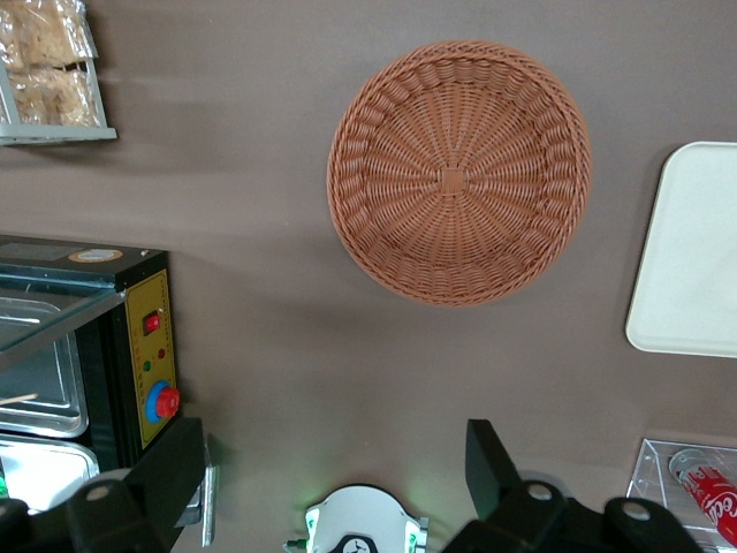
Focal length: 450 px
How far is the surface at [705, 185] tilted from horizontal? About 0 degrees
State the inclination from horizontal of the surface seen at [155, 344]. About 88 degrees
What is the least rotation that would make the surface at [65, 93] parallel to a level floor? About 10 degrees
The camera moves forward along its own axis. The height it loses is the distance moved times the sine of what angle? About 71 degrees
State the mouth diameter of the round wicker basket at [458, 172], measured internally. About 27.5 cm
